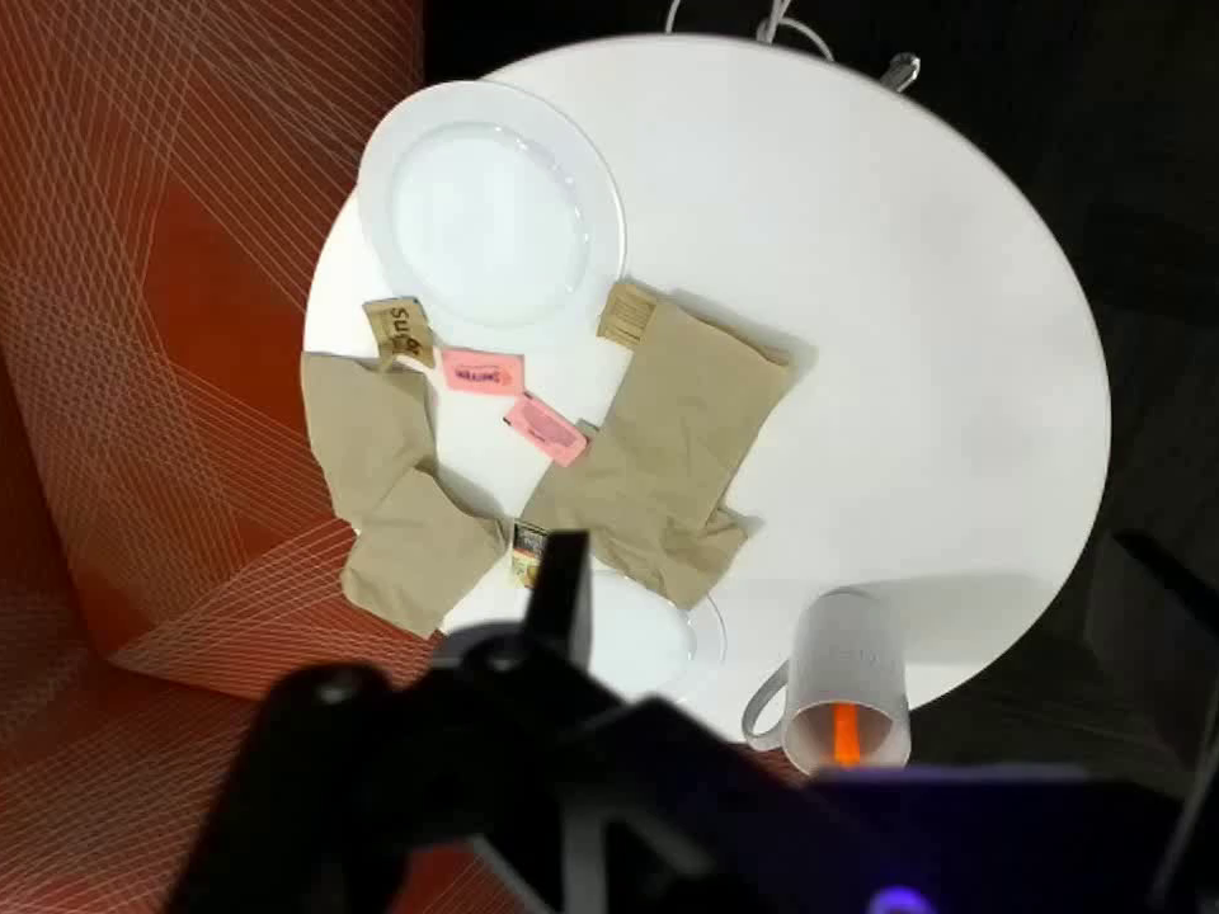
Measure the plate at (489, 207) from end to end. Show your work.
Actual span ≈ 18.4 cm
Endpoints: (447, 83), (535, 348)
Span in the image = sqrt((535 - 447)^2 + (348 - 83)^2) = 279 px
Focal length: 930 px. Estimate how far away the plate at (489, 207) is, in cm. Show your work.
Distance = focal length * actual span / span in the image = 930 * 18.4 / 279 = 61.3 cm
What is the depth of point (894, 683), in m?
0.681
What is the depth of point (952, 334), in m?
0.622
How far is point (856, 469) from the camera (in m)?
0.683
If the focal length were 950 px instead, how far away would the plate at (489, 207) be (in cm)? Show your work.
Distance = focal length * actual span / span in the image = 950 * 18.4 / 279 = 62.7 cm
